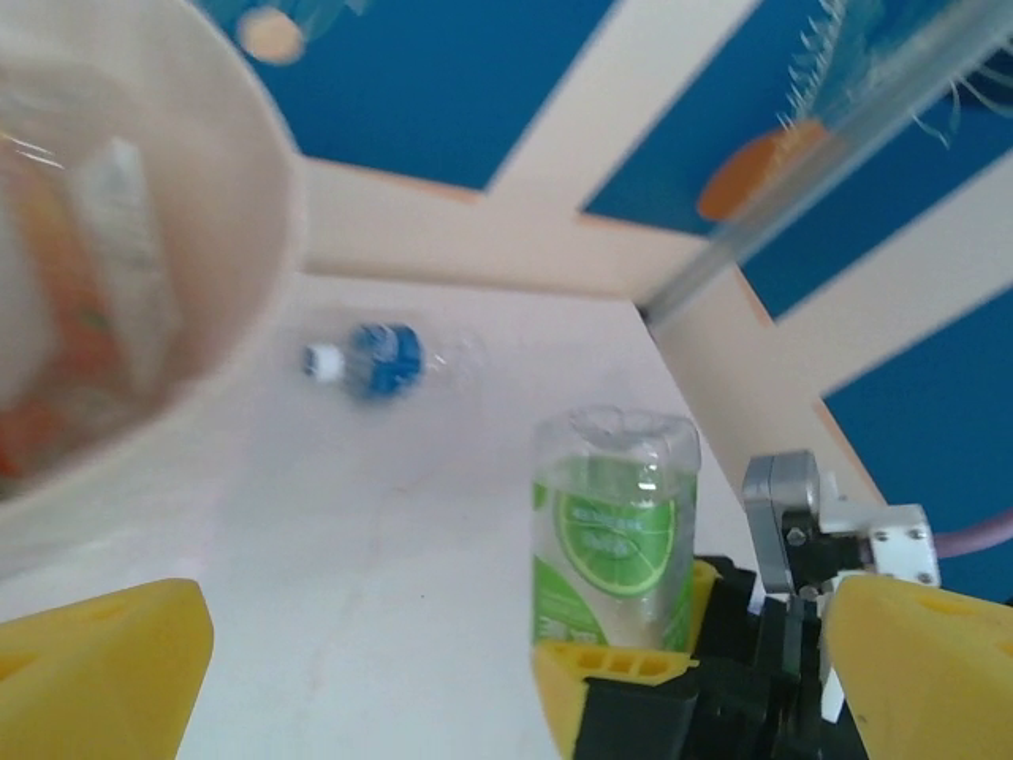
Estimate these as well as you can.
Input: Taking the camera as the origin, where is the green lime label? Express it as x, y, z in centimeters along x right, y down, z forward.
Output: (4.0, 5.5, 22.7)
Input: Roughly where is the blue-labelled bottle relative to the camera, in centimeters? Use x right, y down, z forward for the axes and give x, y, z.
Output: (-10.3, -1.8, 50.7)
